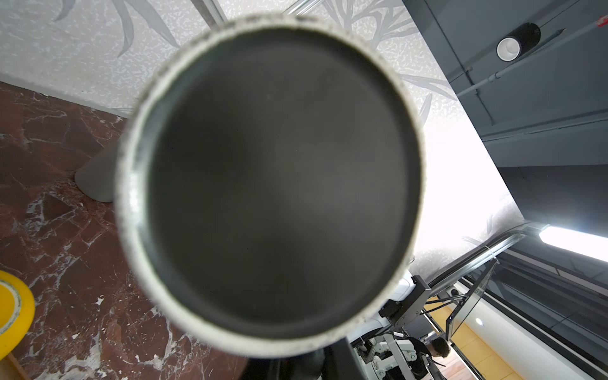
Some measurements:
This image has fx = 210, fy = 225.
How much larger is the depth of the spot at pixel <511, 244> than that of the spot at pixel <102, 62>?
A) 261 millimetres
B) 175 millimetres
A) 261 millimetres
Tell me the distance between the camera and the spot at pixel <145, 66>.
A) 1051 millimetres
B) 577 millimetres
B) 577 millimetres
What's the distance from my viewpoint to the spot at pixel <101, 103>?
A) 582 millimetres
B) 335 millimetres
A) 582 millimetres
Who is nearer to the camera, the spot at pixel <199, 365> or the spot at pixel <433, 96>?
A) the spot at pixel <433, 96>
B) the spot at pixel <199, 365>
B) the spot at pixel <199, 365>
